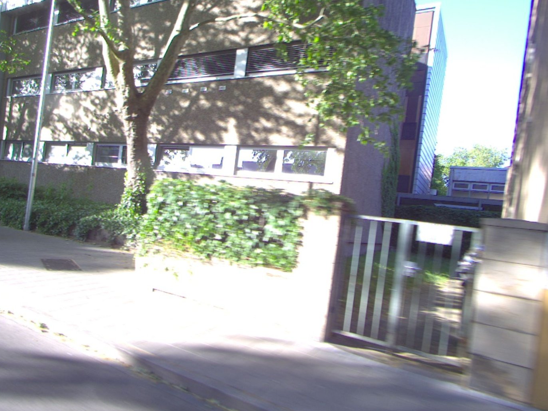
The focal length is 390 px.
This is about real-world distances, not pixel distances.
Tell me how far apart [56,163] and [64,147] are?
6.45 feet

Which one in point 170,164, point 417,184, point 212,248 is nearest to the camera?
point 212,248

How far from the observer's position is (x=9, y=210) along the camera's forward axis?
12.8 meters

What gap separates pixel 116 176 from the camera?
1847 centimetres

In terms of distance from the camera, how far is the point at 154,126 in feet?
57.8

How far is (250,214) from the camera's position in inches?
218

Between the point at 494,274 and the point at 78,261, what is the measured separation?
750 cm

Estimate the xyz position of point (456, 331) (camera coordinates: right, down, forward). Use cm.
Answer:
(288, 194, 644)

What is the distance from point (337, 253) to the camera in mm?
4848

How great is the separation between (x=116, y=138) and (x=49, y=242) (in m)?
9.54

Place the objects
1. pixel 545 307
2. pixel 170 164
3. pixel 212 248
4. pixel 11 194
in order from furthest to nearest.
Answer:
pixel 170 164, pixel 11 194, pixel 212 248, pixel 545 307

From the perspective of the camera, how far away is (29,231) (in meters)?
12.1

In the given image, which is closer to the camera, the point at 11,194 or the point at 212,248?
the point at 212,248

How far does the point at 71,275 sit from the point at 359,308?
16.7ft

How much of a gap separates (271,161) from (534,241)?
14.8 m

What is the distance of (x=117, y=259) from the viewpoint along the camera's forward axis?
29.2ft

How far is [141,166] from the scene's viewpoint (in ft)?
39.4

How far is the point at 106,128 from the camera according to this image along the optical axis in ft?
62.4

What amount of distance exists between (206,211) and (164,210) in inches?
35.6

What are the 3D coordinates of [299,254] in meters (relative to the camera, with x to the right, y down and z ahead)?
(0.31, 0.59, 4.93)

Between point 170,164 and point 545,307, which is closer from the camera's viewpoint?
point 545,307

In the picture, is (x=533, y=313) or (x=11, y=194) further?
(x=11, y=194)

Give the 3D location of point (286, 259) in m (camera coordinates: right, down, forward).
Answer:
(0.15, 0.66, 5.00)
